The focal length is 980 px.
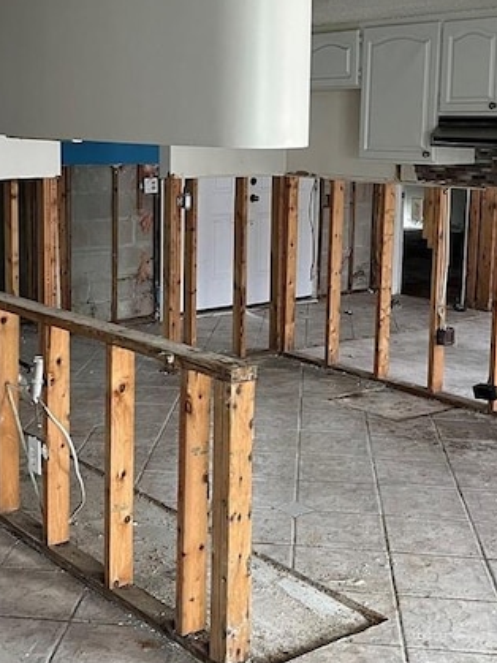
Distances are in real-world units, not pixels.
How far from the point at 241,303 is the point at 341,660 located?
4.21m

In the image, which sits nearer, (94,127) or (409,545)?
(94,127)

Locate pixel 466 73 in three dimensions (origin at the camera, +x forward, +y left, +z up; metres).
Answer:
(5.35, -1.20, 1.42)

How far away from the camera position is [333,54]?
6.27m

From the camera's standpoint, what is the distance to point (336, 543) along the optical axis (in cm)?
414

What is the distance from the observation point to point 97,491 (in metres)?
4.57

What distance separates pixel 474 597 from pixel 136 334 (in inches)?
62.5

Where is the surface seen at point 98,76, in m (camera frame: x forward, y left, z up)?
(3.42, 0.53, 0.91)

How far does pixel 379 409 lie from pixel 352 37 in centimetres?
235

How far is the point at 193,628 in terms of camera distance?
131 inches

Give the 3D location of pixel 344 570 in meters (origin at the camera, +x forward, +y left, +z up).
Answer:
(3.90, -0.37, -0.92)

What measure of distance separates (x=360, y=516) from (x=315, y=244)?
5.45 metres

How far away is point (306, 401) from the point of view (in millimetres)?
6230

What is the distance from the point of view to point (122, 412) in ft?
11.2

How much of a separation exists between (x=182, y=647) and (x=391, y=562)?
106 centimetres

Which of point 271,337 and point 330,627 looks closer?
point 330,627

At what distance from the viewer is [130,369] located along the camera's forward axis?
337 centimetres

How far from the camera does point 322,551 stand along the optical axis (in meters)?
4.07

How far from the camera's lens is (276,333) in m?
7.42

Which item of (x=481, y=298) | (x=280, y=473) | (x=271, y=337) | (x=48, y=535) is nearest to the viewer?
(x=48, y=535)

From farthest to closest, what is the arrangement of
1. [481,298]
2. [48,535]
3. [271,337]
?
[481,298] → [271,337] → [48,535]

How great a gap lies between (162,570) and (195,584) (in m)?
0.49

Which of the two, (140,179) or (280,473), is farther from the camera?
(140,179)
